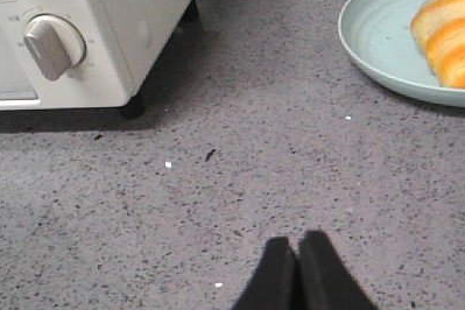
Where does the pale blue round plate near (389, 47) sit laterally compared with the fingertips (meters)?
Around 0.074 m to the right.
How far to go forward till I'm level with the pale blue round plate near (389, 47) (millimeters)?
I'd say 331 mm.
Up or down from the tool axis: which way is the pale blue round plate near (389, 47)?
Shift down.
